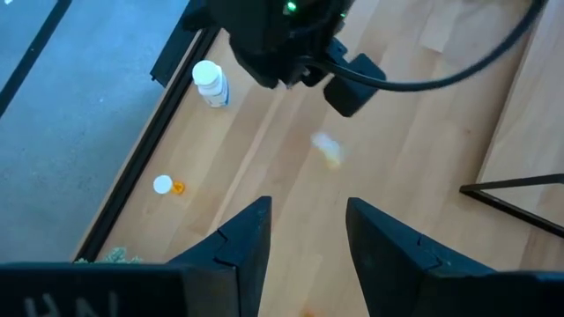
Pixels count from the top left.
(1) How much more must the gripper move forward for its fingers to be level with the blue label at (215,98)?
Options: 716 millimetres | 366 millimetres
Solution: 366 millimetres
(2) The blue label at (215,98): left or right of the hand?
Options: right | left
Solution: left
